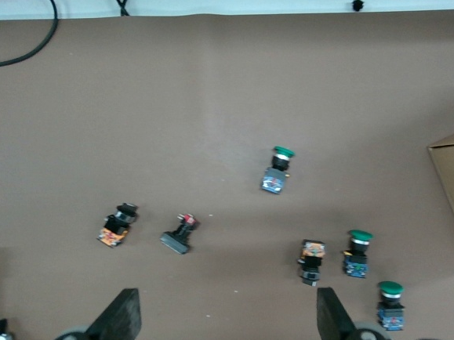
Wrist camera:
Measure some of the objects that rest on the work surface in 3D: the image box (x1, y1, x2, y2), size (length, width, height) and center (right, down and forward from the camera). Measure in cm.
1. black gray toy figure: [160, 214, 199, 255], [6.4, 4.9, 3.2], [-7.5, 10.8, 52.7] cm
2. green-topped toy figure: [343, 230, 373, 278], [7.9, 3.8, 2.9], [22.5, 14.5, 51.1] cm

